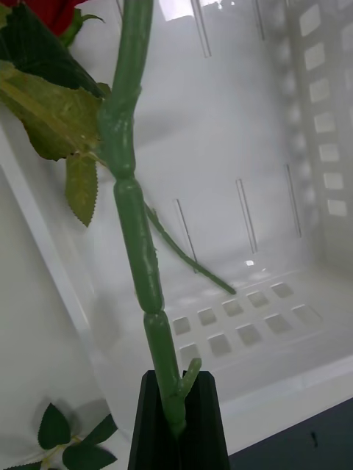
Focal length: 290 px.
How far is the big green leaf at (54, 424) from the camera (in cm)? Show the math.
Real size ≈ 3.0 cm
Edges: (39, 430), (66, 420)
Apparent size = sqrt((66 - 39)^2 + (430 - 420)^2) = 29 px
Distance from the camera = focal length * real size / apparent size = 290 * 3.0 / 29 = 30.0 cm
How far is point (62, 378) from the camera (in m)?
0.301
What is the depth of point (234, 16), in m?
0.227
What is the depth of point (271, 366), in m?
0.205
